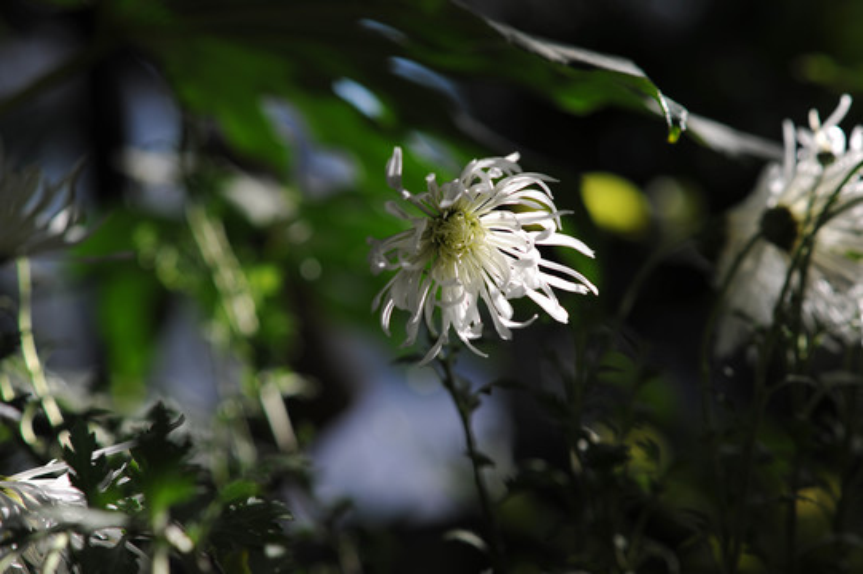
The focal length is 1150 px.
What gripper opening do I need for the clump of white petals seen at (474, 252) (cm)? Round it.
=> roughly 8cm
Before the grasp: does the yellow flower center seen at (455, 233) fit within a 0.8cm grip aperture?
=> no
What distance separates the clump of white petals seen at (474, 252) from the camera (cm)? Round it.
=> roughly 41cm
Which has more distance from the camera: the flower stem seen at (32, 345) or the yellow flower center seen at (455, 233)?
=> the flower stem
